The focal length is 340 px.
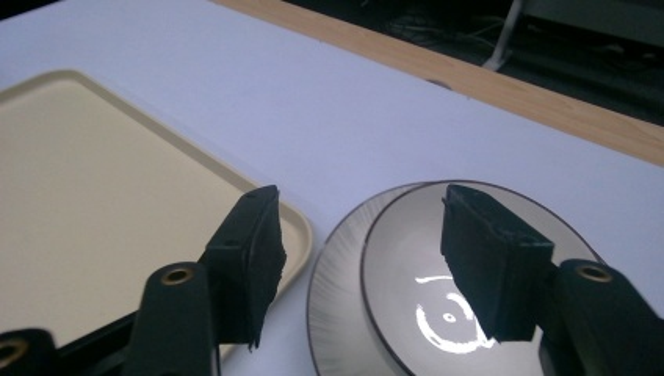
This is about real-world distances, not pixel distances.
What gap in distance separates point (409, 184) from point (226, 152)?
0.542ft

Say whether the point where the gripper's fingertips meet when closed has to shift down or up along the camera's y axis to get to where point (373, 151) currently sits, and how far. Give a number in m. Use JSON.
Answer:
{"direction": "up", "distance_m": 0.040}

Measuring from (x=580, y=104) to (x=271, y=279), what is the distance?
423 mm

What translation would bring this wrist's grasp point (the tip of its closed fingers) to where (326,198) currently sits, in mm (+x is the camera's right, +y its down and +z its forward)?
(-13, 2, 163)

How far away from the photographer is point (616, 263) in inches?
9.23

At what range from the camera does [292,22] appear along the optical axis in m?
0.50

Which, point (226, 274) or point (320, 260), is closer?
point (226, 274)

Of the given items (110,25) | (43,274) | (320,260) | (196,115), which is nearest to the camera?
(320,260)

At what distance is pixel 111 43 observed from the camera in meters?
0.44

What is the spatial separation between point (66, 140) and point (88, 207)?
9.8cm

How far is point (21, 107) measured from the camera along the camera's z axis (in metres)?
0.35

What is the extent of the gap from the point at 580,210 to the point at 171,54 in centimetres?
46.3

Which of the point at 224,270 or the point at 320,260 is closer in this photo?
the point at 224,270

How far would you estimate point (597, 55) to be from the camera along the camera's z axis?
4.934ft

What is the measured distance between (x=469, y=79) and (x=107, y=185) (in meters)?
0.39

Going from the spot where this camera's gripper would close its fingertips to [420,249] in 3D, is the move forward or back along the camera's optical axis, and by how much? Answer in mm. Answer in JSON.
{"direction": "forward", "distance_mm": 67}

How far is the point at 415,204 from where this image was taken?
185 mm

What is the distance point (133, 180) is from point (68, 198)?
51 mm

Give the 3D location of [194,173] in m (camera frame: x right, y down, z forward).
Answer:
(-0.116, -0.012, 0.290)

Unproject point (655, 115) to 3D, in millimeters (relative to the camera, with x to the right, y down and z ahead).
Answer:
(1219, -273, 1274)

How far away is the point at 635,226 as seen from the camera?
25.3cm

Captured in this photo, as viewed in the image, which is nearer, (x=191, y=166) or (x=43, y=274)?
(x=43, y=274)

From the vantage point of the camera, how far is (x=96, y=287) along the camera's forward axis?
0.23m

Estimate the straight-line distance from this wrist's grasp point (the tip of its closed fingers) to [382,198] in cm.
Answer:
12.9

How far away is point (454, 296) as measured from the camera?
0.17 metres

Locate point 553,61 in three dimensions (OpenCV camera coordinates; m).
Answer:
(0.986, -0.558, 1.499)

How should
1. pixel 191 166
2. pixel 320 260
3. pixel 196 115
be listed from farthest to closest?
pixel 196 115
pixel 191 166
pixel 320 260
